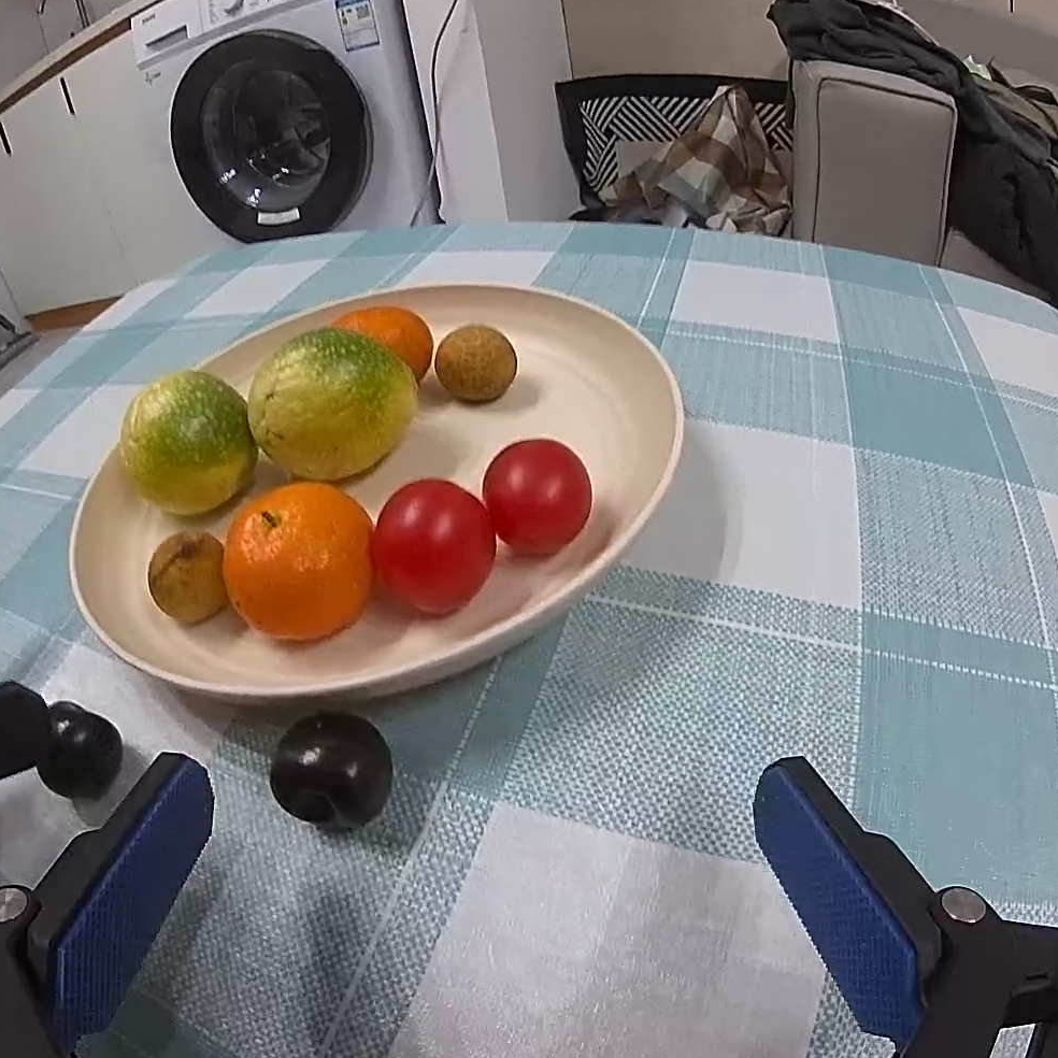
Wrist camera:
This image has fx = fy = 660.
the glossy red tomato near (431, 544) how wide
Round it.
1 inch

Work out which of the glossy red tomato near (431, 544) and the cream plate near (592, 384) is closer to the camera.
the glossy red tomato

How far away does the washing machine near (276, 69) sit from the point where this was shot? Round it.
35 inches

